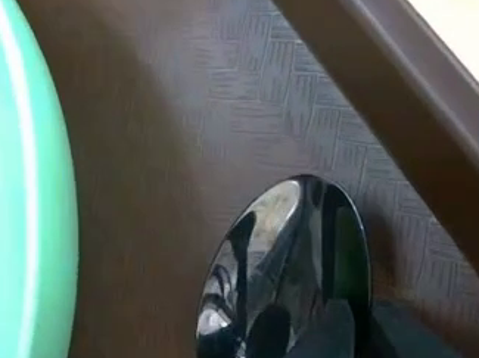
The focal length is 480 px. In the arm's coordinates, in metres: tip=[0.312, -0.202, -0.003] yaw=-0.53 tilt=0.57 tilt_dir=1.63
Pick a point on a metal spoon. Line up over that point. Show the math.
Metal spoon: pixel (292, 257)
Where the gripper would land: (360, 315)
Gap right in the image ≈ -0.016 m
Gap up in the image ≈ 0.014 m
Image right, in the arm's axes = (cos(yaw), sin(yaw)) = (cos(-0.53), sin(-0.53)) = (0.863, -0.506)
Image up, in the arm's axes = (-sin(yaw), cos(yaw)) = (0.506, 0.863)
Move = gap right × image right + gap up × image up = -0.016 × (0.863, -0.506) + 0.014 × (0.506, 0.863) = (-0.007, 0.020) m
New position = tip + move = (0.312, -0.202) + (-0.007, 0.020) = (0.305, -0.182) m
Length of the move = √((-0.007)² + 0.020²) = 0.021 m
Lined up to begin with (within 0.02 m)? 0.021 ≥ 0.02, so no
